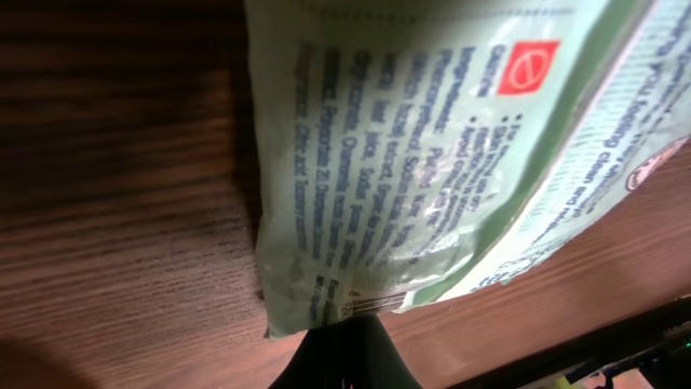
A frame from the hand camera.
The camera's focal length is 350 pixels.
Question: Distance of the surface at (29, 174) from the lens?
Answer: 4.9 centimetres

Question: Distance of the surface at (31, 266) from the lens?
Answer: 6.1 centimetres

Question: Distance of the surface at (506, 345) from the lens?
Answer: 24.9 centimetres

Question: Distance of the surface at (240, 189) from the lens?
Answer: 6.4 centimetres

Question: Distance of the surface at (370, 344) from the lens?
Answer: 6.9 centimetres

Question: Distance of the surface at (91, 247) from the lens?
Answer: 6.3 centimetres

